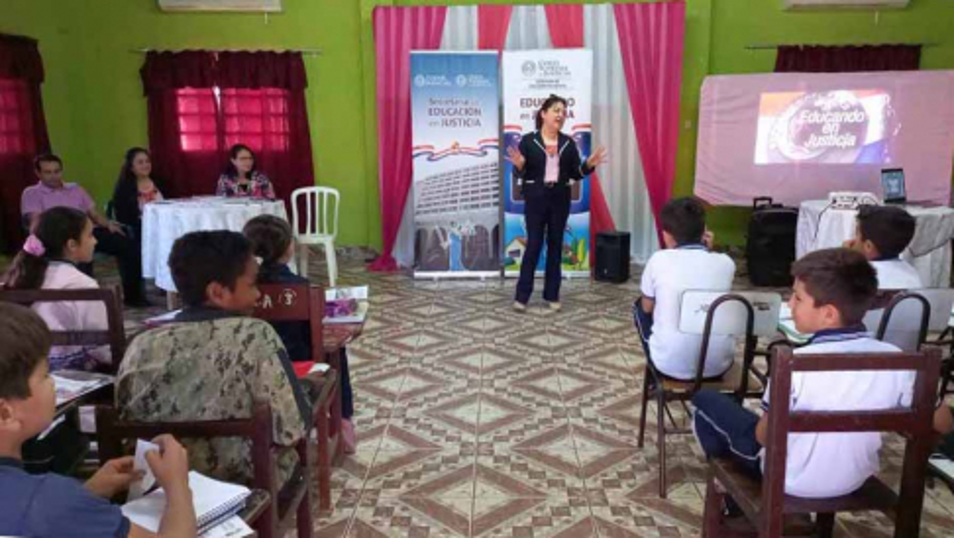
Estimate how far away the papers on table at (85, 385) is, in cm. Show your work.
Endpoints: (55, 389), (113, 378)
Actual size ≈ 15.6 cm
Apparent size = √((113 - 55)² + (389 - 378)²) = 59 px
Focal length ≈ 730 px
Depth = focal length · actual size / apparent size = 730 · 15.6 / 59 = 193.0 cm
